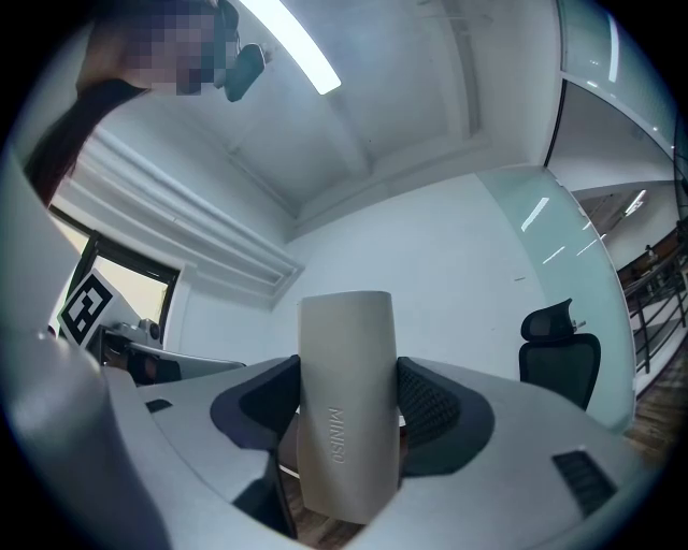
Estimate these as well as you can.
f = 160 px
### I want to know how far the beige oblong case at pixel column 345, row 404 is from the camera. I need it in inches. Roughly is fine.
Estimated at 3 inches.

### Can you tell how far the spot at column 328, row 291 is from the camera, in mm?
1767 millimetres from the camera.

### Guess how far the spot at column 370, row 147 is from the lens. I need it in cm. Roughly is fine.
Close to 220 centimetres.

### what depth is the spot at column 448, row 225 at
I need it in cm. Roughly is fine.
I'd estimate 137 centimetres.

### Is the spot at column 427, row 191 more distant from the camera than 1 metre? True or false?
true

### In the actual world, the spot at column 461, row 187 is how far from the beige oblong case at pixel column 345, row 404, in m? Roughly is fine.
Just about 2.13 metres.

